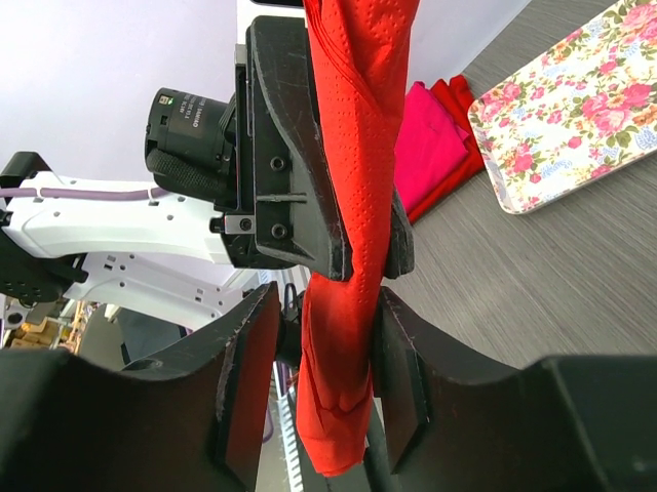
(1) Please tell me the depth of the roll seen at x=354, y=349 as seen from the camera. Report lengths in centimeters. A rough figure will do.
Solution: Roughly 12 centimeters.
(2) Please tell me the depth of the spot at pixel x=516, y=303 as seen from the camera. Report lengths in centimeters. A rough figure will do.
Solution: Roughly 42 centimeters.
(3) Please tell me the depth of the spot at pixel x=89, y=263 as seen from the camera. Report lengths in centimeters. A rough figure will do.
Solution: Roughly 40 centimeters.
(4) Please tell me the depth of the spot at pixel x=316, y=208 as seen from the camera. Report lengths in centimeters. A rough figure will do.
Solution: Roughly 13 centimeters.
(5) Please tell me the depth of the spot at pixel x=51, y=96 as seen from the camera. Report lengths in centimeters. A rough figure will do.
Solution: Roughly 57 centimeters.
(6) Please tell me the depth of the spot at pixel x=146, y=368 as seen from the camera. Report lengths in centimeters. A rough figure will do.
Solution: Roughly 7 centimeters.
